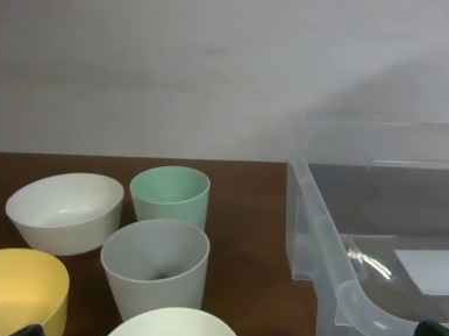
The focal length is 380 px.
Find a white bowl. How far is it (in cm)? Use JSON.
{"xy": [64, 208], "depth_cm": 45.1}
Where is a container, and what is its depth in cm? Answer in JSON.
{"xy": [418, 197], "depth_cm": 41.5}
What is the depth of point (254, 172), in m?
0.594
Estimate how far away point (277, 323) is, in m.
0.327
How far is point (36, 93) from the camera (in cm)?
59.2
